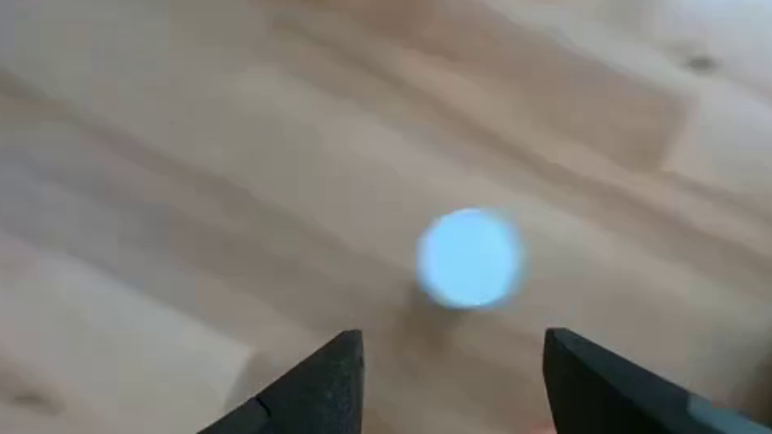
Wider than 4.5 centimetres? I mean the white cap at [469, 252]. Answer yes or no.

No.

